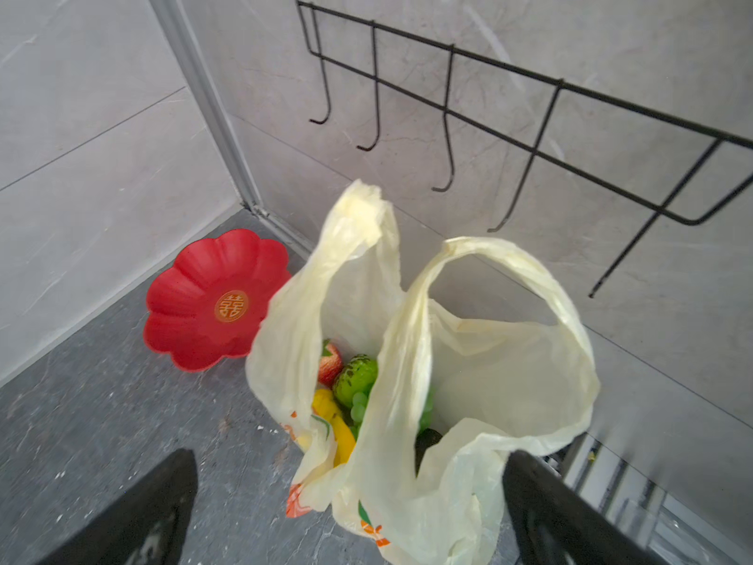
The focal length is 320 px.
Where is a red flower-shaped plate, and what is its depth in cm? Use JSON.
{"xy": [207, 299], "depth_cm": 58.4}
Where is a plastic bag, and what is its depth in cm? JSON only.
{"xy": [511, 377], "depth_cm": 27.7}
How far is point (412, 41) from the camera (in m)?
0.254
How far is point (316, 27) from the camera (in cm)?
31.2
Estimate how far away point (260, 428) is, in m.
0.459
